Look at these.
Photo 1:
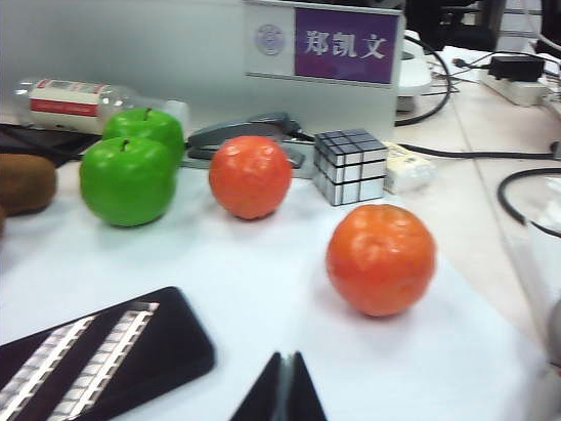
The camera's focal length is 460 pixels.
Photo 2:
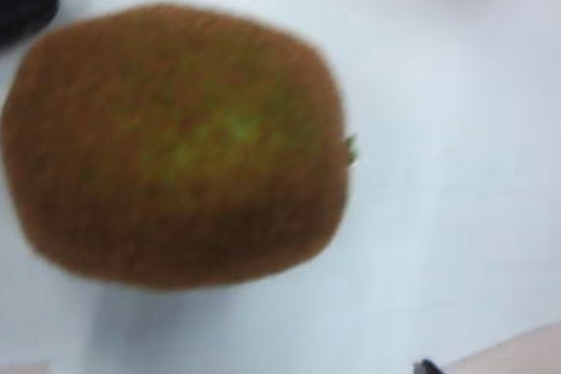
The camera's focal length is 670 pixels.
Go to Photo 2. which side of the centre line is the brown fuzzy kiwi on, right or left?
left
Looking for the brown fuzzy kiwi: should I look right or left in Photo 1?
left
